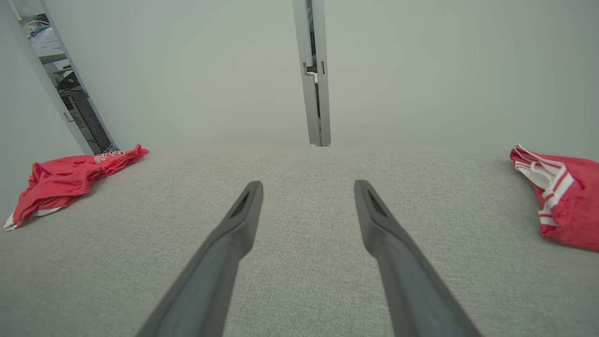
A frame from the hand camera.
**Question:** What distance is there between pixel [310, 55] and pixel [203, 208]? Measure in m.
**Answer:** roughly 0.54 m

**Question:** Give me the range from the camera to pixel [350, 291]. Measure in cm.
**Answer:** roughly 20 cm

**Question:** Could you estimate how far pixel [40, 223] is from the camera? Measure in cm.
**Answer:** roughly 36 cm

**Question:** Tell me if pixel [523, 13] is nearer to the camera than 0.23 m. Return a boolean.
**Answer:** false

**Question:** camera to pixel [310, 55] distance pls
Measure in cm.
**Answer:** roughly 67 cm

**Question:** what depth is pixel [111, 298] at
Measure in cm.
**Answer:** roughly 23 cm

